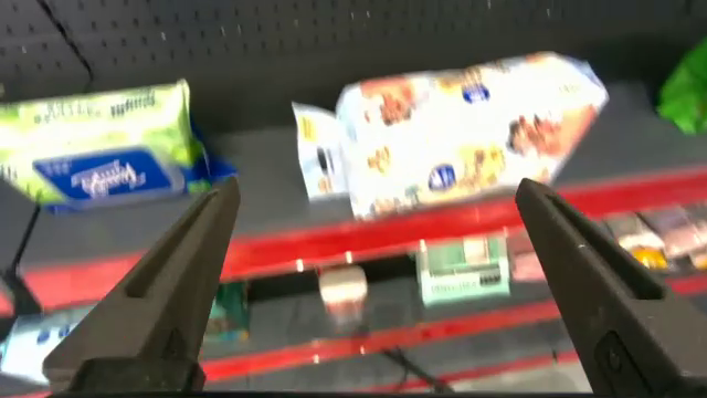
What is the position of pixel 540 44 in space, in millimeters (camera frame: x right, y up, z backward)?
(264, 224, -506)

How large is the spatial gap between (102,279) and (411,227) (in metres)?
0.292

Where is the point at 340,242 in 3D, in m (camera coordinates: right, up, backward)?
(-0.012, -0.037, -0.350)

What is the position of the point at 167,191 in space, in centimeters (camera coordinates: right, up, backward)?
(-17.9, 1.2, -34.8)

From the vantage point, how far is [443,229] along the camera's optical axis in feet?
1.183

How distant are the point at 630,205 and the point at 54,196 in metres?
0.569

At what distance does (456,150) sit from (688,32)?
0.503m

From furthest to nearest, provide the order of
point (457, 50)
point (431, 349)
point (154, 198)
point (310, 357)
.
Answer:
point (431, 349) → point (310, 357) → point (457, 50) → point (154, 198)

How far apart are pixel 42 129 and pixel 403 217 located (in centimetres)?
31.0

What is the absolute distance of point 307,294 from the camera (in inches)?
28.15

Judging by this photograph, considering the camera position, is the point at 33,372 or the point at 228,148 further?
the point at 33,372

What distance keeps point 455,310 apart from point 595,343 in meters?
0.653

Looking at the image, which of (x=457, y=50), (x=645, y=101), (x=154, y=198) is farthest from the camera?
(x=457, y=50)

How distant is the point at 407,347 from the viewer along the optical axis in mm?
1011

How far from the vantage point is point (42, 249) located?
1.069 ft

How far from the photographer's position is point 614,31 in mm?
525

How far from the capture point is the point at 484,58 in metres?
0.491

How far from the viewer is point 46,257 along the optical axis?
1.055 ft

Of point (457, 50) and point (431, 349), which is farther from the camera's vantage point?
point (431, 349)

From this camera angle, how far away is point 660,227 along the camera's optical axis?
761mm

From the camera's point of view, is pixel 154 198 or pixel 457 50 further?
pixel 457 50

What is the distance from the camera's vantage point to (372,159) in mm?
279

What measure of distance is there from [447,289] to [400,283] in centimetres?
9.8
